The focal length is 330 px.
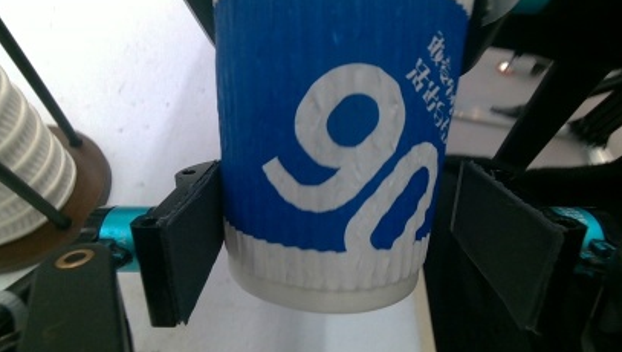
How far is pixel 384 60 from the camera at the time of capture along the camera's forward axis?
0.067 metres

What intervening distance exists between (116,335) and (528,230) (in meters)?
0.081

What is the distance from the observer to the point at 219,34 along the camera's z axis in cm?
7.7

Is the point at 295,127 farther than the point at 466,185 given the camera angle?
No

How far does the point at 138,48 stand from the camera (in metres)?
0.314

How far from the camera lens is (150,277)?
6.9 centimetres

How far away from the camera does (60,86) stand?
27.7 centimetres

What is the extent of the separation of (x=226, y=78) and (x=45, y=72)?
0.301m

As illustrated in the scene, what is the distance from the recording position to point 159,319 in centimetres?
7.1

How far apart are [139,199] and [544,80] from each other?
454 mm

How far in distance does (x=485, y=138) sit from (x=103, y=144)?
1.341 metres

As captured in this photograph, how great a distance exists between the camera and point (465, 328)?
20.9 centimetres

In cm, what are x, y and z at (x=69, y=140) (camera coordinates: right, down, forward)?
(-16.7, -2.5, 22.7)

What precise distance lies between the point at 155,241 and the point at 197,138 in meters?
0.211

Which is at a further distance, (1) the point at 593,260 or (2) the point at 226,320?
(2) the point at 226,320

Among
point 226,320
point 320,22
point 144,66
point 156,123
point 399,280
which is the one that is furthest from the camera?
point 144,66

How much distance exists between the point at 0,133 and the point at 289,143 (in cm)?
16.6

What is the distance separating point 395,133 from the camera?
72mm

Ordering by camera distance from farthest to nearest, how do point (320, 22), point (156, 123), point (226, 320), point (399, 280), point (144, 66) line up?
point (144, 66) → point (156, 123) → point (226, 320) → point (399, 280) → point (320, 22)

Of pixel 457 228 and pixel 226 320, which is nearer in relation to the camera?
pixel 457 228

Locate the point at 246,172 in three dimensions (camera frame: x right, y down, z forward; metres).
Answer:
(-0.015, -0.001, 0.078)

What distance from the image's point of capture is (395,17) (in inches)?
2.54

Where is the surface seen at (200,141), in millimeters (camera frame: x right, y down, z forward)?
(-87, -27, 262)
